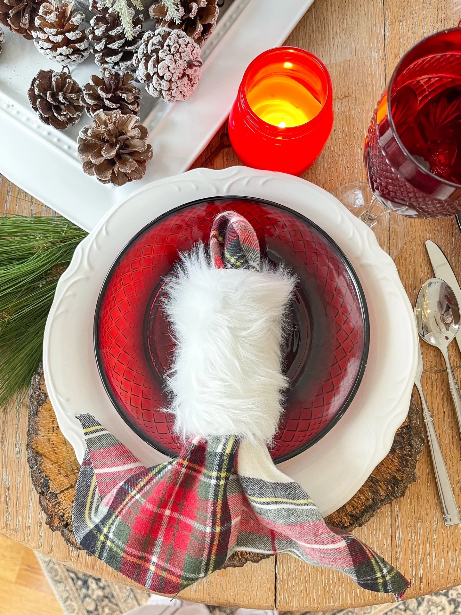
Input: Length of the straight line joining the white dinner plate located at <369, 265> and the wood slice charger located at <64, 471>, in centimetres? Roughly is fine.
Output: about 28 cm
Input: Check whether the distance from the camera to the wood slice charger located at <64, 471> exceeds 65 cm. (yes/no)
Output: no
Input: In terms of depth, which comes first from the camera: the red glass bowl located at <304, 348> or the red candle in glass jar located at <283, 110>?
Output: the red glass bowl
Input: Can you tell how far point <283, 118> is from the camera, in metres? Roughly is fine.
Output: about 0.48 m
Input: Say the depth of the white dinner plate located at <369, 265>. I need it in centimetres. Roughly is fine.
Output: about 42 cm
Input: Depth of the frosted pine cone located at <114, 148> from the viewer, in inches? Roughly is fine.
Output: about 18 in
